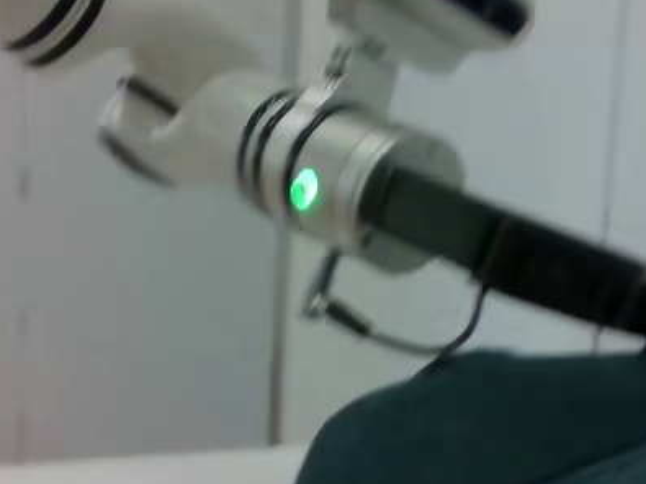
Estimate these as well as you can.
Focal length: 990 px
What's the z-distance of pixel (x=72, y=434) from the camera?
About 1.288 meters.

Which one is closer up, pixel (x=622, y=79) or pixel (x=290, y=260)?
It's pixel (x=622, y=79).

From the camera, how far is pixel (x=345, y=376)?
Estimated at 1.152 meters.

